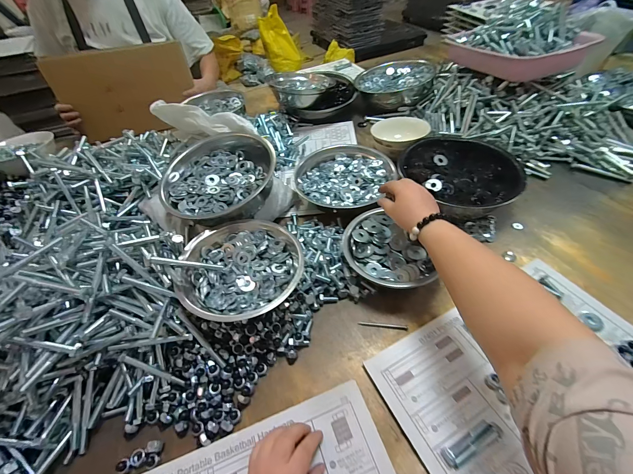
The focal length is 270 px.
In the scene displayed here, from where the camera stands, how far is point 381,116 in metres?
0.852

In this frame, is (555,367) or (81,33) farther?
(81,33)

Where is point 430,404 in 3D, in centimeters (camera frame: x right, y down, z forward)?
(15.1, 22.4, 36.0)

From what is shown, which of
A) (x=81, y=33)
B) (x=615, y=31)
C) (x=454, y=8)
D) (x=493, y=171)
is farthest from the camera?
(x=454, y=8)

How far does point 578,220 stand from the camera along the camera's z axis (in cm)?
56.1

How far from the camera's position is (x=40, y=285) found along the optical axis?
35.5 centimetres

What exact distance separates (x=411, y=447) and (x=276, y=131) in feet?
2.423

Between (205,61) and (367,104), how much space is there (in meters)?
0.692

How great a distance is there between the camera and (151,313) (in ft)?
1.214

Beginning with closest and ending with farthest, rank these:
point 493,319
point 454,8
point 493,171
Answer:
1. point 493,319
2. point 493,171
3. point 454,8

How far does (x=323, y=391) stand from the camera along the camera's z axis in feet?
1.260

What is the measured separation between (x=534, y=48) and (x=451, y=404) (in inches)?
31.29

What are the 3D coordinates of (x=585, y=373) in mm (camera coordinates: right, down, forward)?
(186, 94, 187)

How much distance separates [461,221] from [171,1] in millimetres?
1174

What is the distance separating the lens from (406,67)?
0.924 m

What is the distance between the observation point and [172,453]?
13.91 inches

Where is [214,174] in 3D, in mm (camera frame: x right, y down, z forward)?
(-204, -126, 542)

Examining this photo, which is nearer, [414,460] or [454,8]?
[414,460]

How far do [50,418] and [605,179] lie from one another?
1.107 metres

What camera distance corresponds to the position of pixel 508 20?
672 mm

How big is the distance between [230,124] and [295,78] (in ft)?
1.342

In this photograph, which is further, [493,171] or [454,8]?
[454,8]

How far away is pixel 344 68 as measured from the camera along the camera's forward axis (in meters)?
1.140
